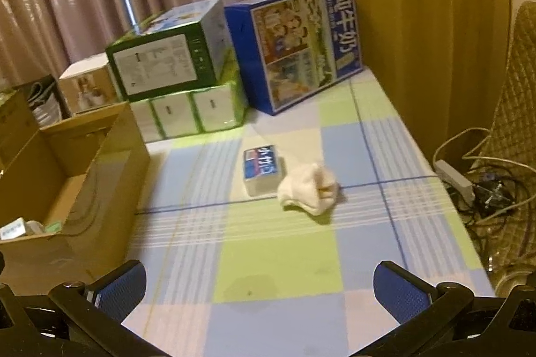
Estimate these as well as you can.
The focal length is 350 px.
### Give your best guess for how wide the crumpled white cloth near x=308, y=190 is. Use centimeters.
8.0 cm

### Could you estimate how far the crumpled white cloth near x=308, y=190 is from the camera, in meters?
0.433 m

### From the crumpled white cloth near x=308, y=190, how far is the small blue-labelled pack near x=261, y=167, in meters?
0.106 m

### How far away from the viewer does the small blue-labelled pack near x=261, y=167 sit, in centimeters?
51.6 cm

